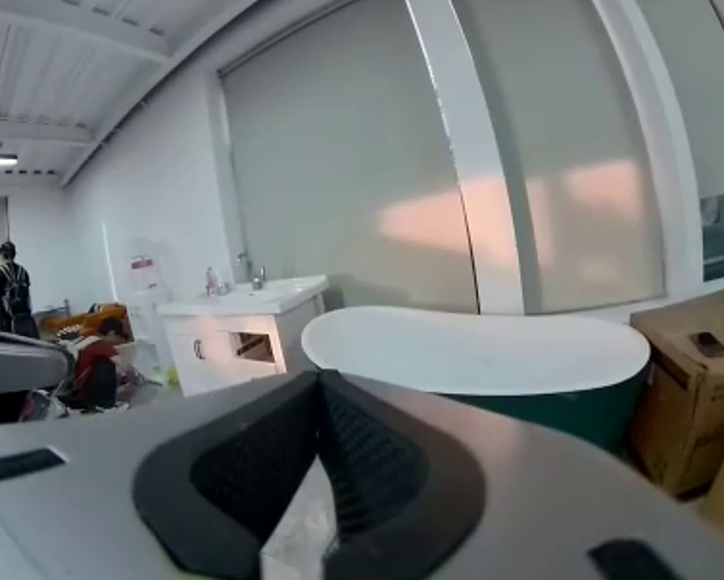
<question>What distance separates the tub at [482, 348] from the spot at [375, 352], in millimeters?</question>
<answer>It's about 485 mm.</answer>
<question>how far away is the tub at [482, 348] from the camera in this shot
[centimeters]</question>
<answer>It's about 127.7 cm away.</answer>
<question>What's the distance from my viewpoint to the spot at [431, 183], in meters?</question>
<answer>1.478 m or so.</answer>
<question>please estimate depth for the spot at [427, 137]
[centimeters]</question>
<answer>The camera is 141.5 cm from the spot at [427, 137].</answer>
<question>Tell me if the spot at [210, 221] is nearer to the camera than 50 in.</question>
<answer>No.</answer>
